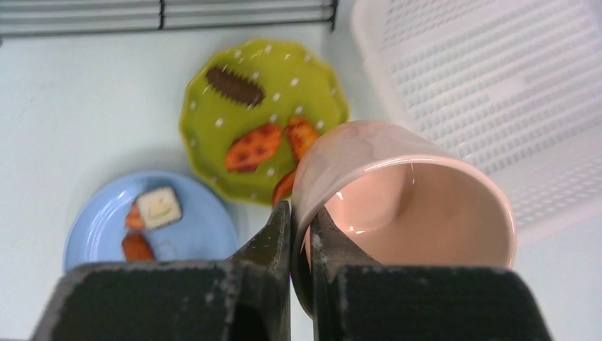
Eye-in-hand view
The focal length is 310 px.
### longest dimension the orange nugget at (253, 148)
It measures roughly 0.072 m.

### How much is the width of the orange nugget at (253, 148)?
Somewhere near 0.036 m.

### Depth to the blue plate, please.
I'd estimate 0.357 m.

### What distance is the orange nugget at (253, 148) from the camera at?
Looks like 0.340 m.

